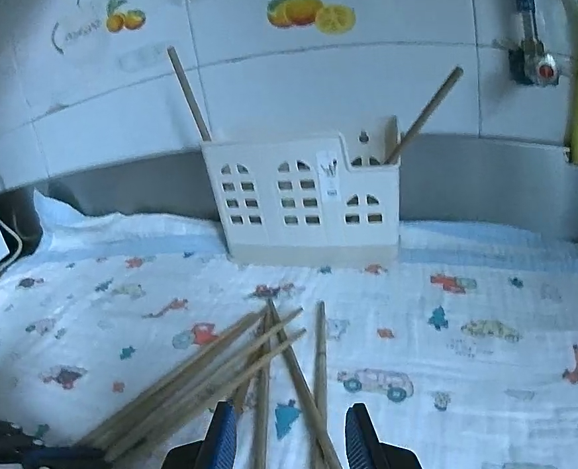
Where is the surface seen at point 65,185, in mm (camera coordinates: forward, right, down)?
(602, -366, -95)

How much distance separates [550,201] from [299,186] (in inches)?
11.71

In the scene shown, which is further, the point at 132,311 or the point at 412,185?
the point at 412,185

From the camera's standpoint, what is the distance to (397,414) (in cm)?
24.3

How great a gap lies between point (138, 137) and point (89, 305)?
252 millimetres

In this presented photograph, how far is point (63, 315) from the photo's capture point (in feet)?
1.356

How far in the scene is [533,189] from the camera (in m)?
0.414

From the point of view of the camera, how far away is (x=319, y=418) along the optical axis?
245 millimetres

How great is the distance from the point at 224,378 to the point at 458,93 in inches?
15.20

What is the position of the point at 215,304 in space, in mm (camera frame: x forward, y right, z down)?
(390, -72, 68)

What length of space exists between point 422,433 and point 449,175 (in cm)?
30.7

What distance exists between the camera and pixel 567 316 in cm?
29.7

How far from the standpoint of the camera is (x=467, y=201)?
17.60 inches

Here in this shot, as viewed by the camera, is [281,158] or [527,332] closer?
[527,332]

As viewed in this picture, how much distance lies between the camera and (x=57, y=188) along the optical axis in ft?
1.993

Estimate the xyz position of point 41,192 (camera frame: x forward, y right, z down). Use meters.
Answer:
(0.621, -0.430, -0.092)

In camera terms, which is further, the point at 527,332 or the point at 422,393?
the point at 527,332

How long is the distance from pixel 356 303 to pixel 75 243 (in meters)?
0.464

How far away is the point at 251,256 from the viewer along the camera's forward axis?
450 millimetres

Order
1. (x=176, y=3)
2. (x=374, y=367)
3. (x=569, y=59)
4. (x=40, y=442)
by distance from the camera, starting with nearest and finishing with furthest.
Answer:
(x=40, y=442) → (x=374, y=367) → (x=569, y=59) → (x=176, y=3)

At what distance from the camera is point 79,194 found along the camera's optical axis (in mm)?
599

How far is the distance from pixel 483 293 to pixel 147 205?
0.457 m

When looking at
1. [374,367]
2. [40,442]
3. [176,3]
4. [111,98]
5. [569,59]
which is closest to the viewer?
[40,442]
